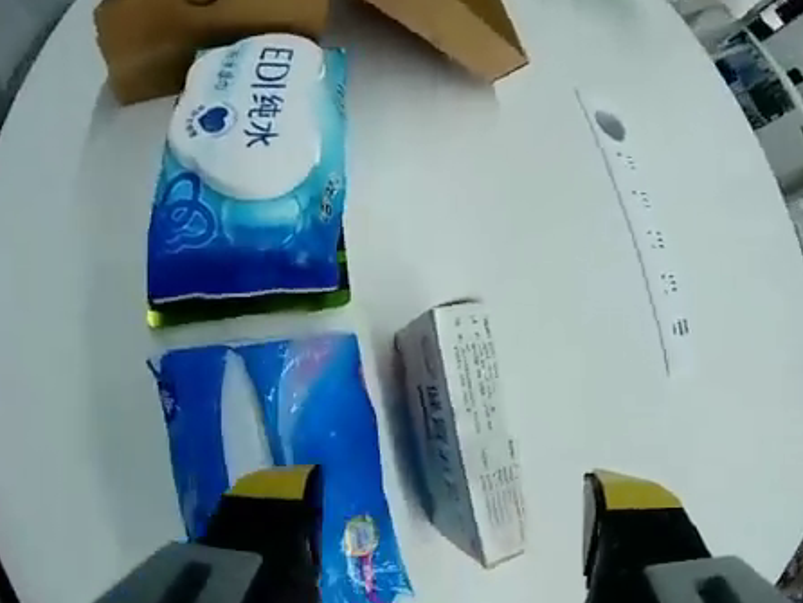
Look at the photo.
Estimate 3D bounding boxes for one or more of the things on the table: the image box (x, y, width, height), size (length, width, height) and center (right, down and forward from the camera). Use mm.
white medicine box: [396, 301, 130, 266]; [117, 31, 62]; [23, 65, 175] mm

